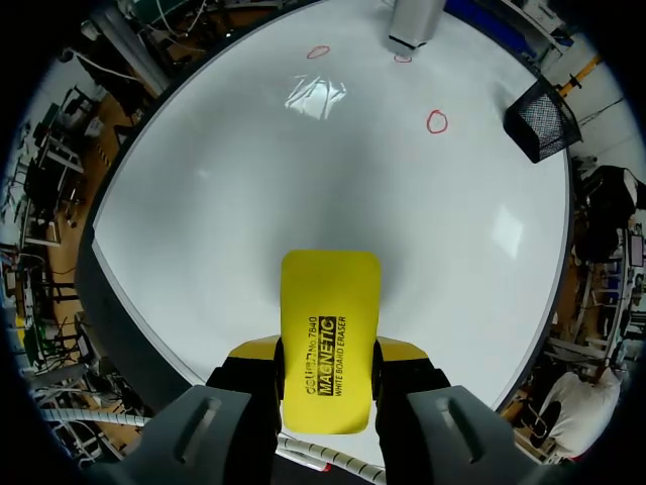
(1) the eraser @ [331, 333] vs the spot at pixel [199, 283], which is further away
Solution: The spot at pixel [199, 283].
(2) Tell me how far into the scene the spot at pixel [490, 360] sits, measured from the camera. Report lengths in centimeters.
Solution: About 15.0cm.
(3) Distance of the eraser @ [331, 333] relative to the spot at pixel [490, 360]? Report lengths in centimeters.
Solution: About 19.3cm.
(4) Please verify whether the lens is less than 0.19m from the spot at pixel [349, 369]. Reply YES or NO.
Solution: YES.
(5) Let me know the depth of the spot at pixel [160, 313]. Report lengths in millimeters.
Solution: About 154mm.
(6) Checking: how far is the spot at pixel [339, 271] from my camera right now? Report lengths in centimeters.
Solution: About 9.7cm.
